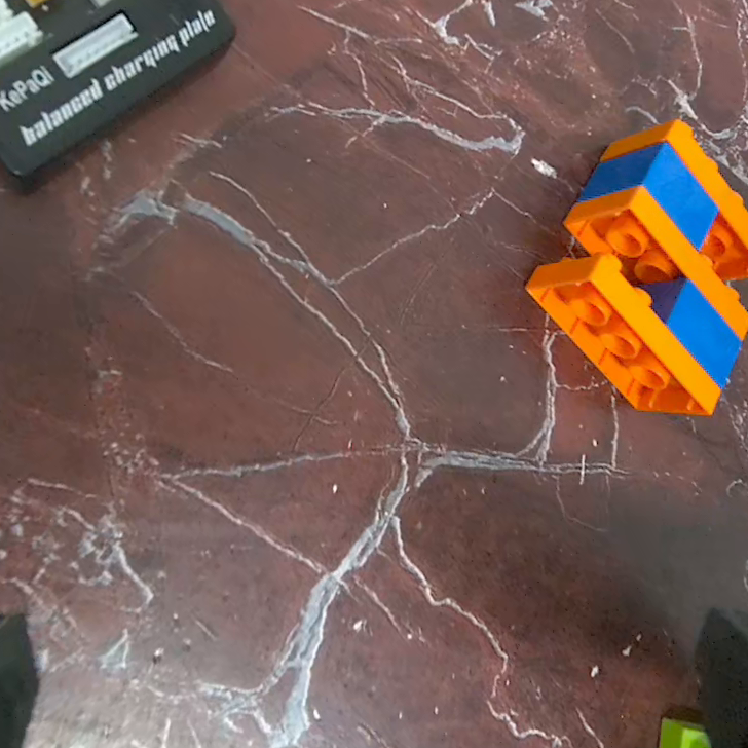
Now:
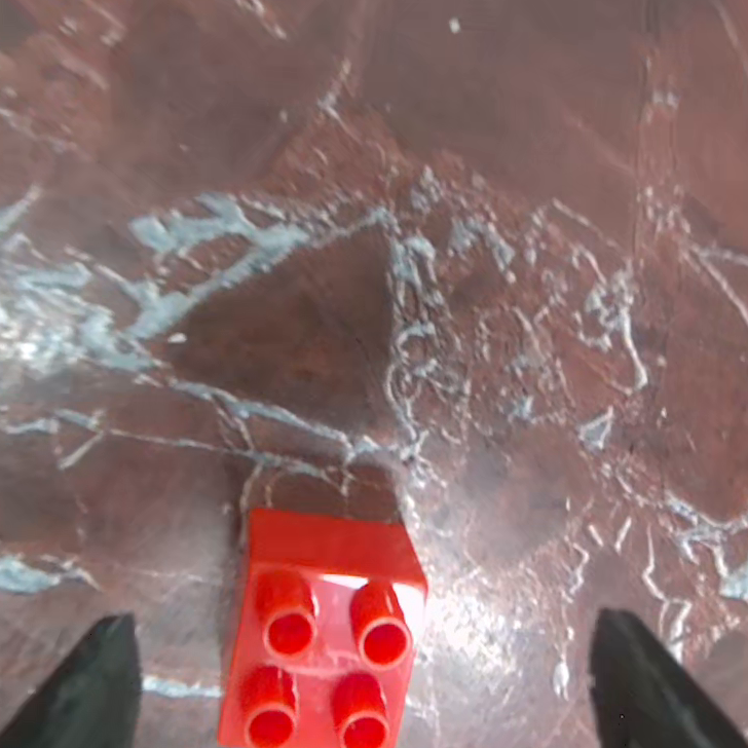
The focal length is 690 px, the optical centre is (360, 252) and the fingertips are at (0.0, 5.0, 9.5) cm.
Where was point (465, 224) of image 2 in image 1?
out of view
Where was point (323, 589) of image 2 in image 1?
out of view
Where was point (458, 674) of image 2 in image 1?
out of view
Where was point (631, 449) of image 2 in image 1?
[153, 658]
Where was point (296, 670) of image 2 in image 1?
out of view
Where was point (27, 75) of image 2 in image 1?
out of view
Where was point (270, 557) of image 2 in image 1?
out of view
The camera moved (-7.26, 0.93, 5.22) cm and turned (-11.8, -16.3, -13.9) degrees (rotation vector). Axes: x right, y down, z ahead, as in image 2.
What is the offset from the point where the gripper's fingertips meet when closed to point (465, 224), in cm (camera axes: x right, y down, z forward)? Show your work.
Same point in image 1: out of view, so can't triangulate
Depth ≈ 13.2 cm
Right of the camera = (x - centre x) · depth / focal length = (465 - 360) · 13.2 / 690 = 2.0 cm
Down from the camera = (y - centre y) · depth / focal length = (224 - 252) · 13.2 / 690 = -0.5 cm
Offset = (right, down, depth) - fingertips = (2.0, -0.5, 13.2) - (0.0, 5.0, 9.5) = (2.0, -5.5, 3.7) cm
Is that point where the fingertips would close? no
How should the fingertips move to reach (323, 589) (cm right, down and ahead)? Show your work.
Same point in image 1: out of view, so can't triangulate
Depth ≈ 11.6 cm
Right of the camera ≈ -0.6 cm
Down from the camera ≈ 5.3 cm
Offset = (right, down, depth) - fingertips = (-0.6, 5.3, 11.6) - (0.0, 5.0, 9.5) = (-0.6, 0.3, 2.1) cm
Is that point where the fingertips would close? no
